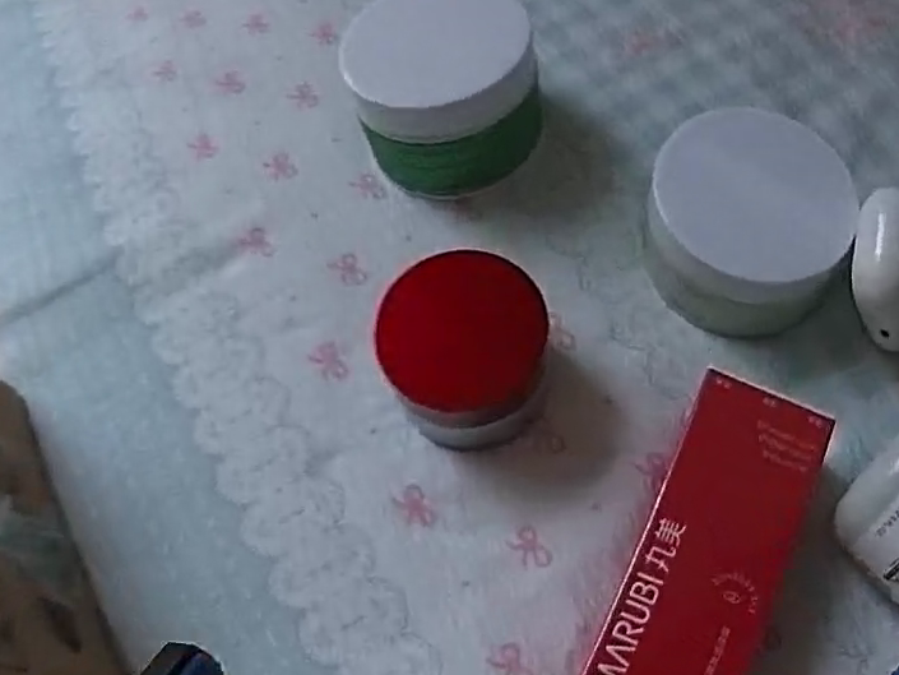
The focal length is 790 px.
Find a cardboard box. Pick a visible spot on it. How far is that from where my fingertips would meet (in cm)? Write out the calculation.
Where the fingertips would meet: at (560, 637), depth: about 13.1 cm
Cardboard box: at (682, 632), depth: about 19.9 cm
Ahead = object depth - fingertip depth = 19.9 - 13.1 = 6.8 cm
Right of the fingertips: about 3.2 cm
Down from the fingertips: about 1.7 cm
Total distance = sqrt(ahead^2 + right^2 + down^2) = sqrt(6.8^2 + 3.2^2 + 1.7^2) = 7.7 cm
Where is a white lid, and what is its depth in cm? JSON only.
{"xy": [434, 61], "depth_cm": 24.2}
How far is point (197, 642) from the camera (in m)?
0.239
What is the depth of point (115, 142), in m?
0.298
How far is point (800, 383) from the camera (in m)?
0.259
